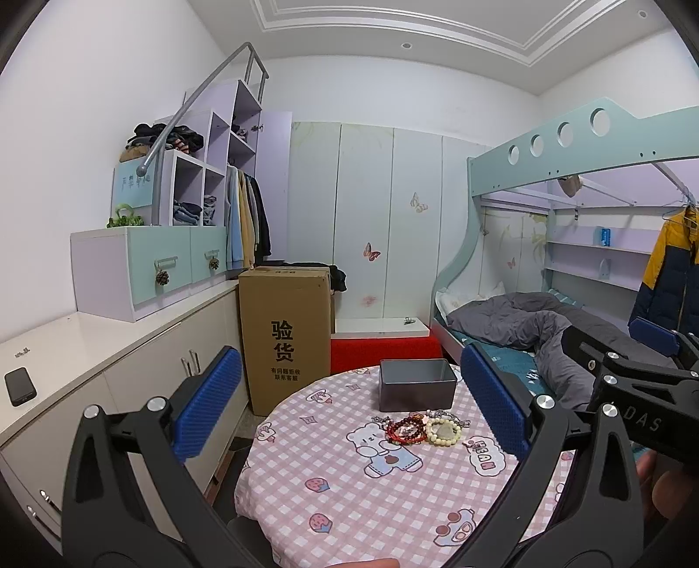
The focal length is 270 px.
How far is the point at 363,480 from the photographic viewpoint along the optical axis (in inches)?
11.31

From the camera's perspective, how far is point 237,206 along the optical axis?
1340 mm

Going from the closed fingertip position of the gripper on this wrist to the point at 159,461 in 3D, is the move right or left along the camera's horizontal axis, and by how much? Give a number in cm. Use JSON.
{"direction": "left", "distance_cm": 4.8}

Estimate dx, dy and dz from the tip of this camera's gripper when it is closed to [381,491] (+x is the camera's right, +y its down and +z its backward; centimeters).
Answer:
(4.0, 25.8, -13.6)

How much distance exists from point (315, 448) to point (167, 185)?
0.972m

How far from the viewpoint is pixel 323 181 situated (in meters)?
1.879

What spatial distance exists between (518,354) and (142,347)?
1640mm

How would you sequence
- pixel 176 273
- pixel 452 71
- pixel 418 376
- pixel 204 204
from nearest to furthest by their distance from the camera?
pixel 418 376 → pixel 176 273 → pixel 204 204 → pixel 452 71

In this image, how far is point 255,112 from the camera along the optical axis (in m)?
1.677

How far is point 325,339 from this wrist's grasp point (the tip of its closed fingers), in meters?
1.217

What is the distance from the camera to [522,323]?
1254 mm

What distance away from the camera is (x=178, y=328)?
735 mm

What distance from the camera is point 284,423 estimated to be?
0.406 metres

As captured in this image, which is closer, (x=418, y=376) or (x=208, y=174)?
(x=418, y=376)

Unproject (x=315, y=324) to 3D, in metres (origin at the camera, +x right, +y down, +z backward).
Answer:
(-0.176, 0.265, -1.280)

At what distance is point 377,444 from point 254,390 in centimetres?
116.8

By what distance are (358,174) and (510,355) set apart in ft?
5.106

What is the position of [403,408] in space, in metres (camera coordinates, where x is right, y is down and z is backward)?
(0.097, 0.259, -0.452)

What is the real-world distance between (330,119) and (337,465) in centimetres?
208.7

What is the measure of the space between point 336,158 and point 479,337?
5.079 feet

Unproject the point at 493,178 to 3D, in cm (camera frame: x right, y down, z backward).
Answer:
(94.8, -61.0, -156.3)

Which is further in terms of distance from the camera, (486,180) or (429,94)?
(429,94)

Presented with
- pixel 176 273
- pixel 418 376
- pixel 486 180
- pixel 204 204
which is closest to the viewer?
pixel 418 376

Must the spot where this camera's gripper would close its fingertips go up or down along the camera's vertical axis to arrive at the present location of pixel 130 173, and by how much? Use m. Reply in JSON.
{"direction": "up", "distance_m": 0.434}

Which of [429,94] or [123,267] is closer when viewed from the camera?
[123,267]

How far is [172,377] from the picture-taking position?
65.5 centimetres

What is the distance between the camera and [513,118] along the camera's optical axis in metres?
1.885
